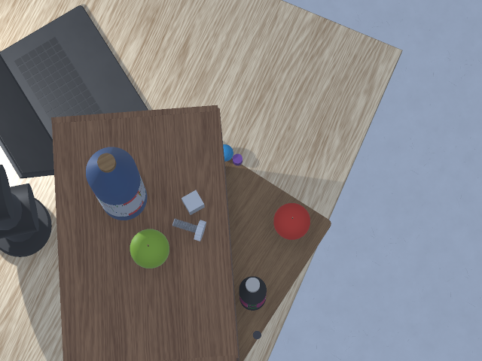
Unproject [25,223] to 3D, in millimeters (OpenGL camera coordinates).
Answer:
(-458, -92, -2835)

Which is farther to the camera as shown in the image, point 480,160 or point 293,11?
point 480,160

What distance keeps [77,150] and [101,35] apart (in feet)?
2.185

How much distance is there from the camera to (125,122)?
8.351 ft

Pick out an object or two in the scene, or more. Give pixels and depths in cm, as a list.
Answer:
- laptop (56,86): 311.0 cm
- bolt (191,228): 247.8 cm

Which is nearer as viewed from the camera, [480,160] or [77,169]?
[77,169]

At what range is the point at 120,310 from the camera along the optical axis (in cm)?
247.2

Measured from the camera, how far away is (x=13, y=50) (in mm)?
3130

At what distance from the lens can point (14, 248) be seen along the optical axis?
9.878ft

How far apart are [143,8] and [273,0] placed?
0.310m

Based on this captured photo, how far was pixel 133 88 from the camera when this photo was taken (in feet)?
10.200

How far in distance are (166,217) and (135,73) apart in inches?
27.90

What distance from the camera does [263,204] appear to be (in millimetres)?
3061

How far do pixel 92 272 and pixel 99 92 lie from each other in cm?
72.8

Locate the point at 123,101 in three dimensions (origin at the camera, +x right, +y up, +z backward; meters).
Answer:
(-0.275, 0.185, -3.103)

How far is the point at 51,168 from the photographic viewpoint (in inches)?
118.09

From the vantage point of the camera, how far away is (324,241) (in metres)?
3.742

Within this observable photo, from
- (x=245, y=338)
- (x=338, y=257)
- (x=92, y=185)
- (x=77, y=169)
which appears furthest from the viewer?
(x=338, y=257)
